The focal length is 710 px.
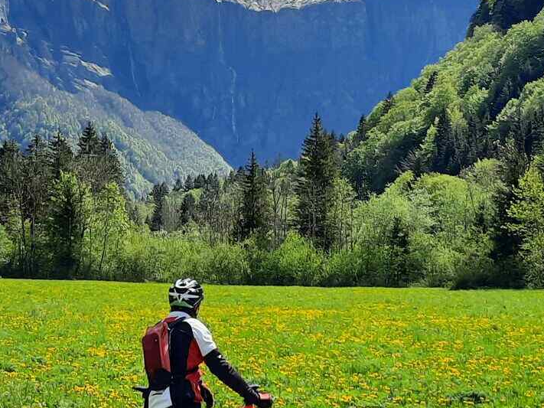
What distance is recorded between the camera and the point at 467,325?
101 feet

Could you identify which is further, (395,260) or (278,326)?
(395,260)

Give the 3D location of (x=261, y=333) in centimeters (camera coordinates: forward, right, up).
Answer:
(2881, -49, -517)

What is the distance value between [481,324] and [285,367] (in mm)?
13602

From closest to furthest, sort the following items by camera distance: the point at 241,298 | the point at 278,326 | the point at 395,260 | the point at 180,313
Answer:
the point at 180,313 < the point at 278,326 < the point at 241,298 < the point at 395,260

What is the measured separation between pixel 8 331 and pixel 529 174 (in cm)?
5407

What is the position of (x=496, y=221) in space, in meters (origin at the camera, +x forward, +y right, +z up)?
(69.64, 21.28, -1.60)

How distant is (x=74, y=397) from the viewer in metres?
16.3

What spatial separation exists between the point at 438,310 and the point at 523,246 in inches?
1176

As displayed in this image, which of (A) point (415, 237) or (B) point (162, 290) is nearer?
(B) point (162, 290)

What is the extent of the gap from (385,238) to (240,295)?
2726cm

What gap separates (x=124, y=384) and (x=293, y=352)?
23.9 ft

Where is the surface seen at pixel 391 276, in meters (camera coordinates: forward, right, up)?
(73.89, 12.01, -7.34)

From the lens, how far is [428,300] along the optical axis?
4653cm

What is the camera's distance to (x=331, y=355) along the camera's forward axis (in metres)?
23.0

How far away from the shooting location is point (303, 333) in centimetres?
2900

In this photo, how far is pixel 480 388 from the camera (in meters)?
17.4

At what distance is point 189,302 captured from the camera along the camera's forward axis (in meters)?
8.65

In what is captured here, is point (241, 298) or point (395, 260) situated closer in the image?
point (241, 298)

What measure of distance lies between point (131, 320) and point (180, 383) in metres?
25.8

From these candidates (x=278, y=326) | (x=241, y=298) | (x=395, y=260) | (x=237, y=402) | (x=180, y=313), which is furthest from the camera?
(x=395, y=260)

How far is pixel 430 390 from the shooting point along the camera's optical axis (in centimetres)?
1733

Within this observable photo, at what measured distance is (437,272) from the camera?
71.7 meters
